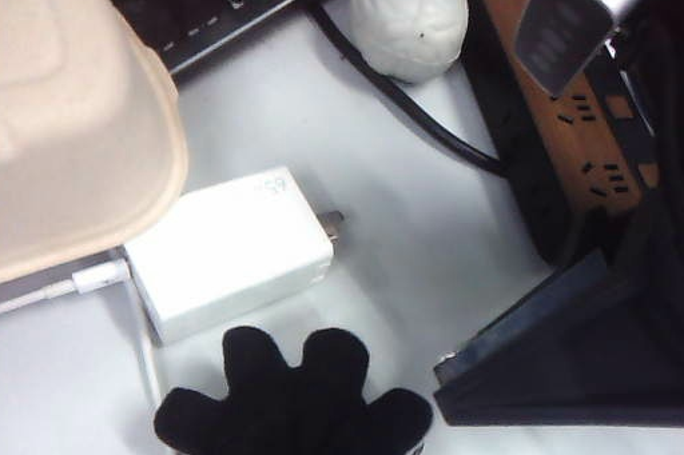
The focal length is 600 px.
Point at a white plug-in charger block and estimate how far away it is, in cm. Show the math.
Position in the image: (241, 244)
Edges: (138, 284), (313, 214)
Span in pixels = sqrt((313 - 138)**2 + (284 - 214)**2) = 188 px
True span ~ 6.7 cm
Depth = focal length * true span / span in pixels = 600 * 6.7 / 188 = 21.4 cm
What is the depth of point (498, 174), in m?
0.31
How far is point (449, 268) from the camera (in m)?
0.28
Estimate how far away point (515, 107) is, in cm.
29.7
